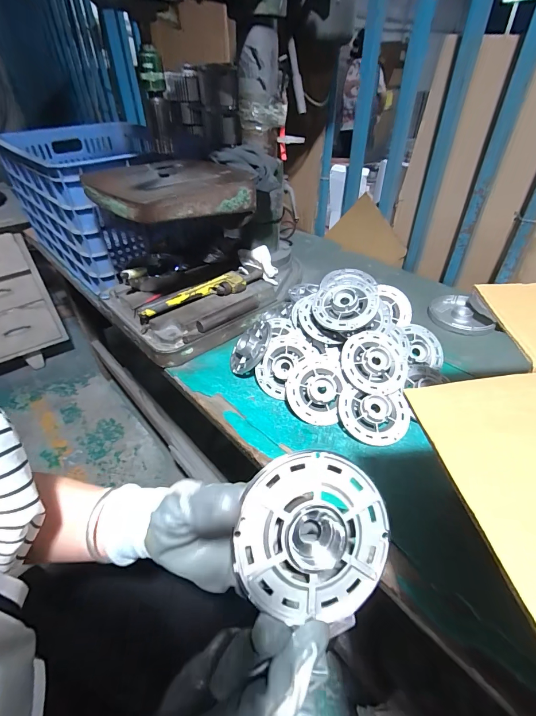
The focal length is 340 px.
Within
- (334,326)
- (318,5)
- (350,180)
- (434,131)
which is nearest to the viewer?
(334,326)

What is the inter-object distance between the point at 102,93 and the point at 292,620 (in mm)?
2853

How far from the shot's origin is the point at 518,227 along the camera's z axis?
2.466ft

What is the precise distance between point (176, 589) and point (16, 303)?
158.1 cm

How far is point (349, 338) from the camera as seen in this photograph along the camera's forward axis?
0.577 m

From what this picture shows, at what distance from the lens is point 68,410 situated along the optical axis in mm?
1536

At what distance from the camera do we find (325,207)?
1141 millimetres

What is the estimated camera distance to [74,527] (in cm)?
27.2

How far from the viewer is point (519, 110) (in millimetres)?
703

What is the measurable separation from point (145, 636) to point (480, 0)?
1.222m

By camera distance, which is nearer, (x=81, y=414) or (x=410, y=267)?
(x=410, y=267)

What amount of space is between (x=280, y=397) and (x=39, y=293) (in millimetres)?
1457

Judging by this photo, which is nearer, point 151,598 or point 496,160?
point 151,598

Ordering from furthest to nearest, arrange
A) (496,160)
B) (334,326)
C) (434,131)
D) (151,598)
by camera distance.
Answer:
1. (434,131)
2. (496,160)
3. (334,326)
4. (151,598)

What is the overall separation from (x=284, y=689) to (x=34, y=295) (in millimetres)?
1764

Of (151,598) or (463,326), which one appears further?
(463,326)

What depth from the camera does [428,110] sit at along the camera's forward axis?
0.832m

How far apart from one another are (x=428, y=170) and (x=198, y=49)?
30.41 inches

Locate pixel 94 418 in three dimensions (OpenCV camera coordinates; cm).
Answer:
(-76.4, 26.6, 149.8)

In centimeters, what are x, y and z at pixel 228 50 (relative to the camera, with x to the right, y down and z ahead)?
(-11.5, -89.4, 99.2)

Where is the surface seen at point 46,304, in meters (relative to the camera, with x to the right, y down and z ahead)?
(-1.028, -0.249, 1.577)

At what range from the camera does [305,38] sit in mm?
755

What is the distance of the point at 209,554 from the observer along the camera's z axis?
246mm
